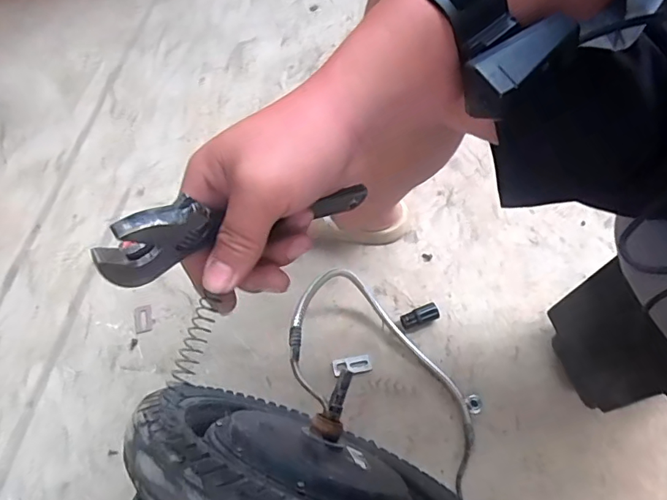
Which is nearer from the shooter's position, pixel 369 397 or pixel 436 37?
pixel 436 37

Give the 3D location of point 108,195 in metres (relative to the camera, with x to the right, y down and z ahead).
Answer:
(-0.404, -0.099, 0.876)

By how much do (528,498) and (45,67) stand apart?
120.0cm

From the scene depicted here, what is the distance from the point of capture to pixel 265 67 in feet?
3.323

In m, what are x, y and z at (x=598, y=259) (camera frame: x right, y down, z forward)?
(0.449, 0.016, 0.823)

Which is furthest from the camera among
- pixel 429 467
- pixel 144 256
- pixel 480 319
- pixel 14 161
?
pixel 14 161

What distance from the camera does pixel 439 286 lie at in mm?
819

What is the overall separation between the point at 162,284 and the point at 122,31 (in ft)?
1.864

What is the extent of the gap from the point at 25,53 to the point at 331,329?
86.2cm

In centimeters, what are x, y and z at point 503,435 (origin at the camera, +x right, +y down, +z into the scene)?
(24.8, 27.1, 71.1)

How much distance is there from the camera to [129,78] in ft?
3.219

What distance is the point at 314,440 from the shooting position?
50.9 centimetres

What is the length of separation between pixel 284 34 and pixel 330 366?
73.2 centimetres

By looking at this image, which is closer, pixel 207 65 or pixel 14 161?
pixel 14 161

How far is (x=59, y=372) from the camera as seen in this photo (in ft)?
2.516

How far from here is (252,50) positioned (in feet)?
3.379

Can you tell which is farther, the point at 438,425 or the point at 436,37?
the point at 438,425

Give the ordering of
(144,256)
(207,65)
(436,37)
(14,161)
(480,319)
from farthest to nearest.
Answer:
(207,65)
(14,161)
(480,319)
(436,37)
(144,256)

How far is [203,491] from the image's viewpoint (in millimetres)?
356

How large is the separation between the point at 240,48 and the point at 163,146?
0.919 feet

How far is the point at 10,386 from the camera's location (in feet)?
2.459

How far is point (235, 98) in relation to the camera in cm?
93.5

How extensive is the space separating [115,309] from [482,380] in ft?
1.928
